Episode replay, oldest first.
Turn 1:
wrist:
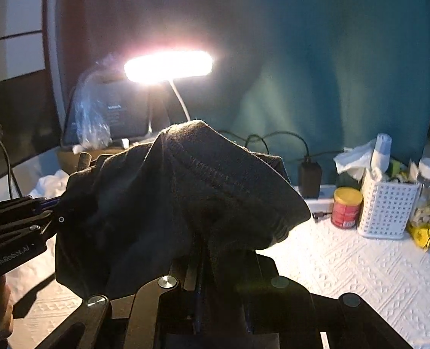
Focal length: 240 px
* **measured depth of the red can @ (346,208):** 0.37 m.
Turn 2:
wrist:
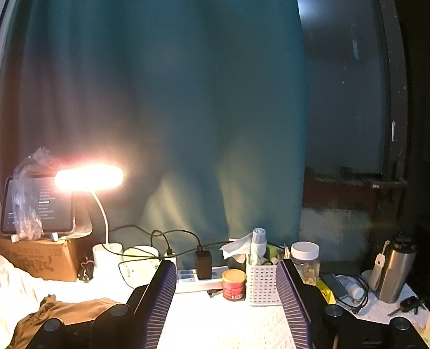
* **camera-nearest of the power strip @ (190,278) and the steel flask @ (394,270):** The steel flask.
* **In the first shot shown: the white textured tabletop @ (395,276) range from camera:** 0.26 m.
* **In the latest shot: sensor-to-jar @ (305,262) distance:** 0.47 m.
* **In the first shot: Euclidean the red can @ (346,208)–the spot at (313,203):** 0.08 m.
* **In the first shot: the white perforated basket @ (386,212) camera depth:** 0.32 m.
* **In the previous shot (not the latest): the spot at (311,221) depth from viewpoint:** 0.43 m.
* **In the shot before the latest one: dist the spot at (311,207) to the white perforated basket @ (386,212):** 0.16 m.
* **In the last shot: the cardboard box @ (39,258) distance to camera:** 0.49 m.
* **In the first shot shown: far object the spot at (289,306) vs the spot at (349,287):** The spot at (349,287).
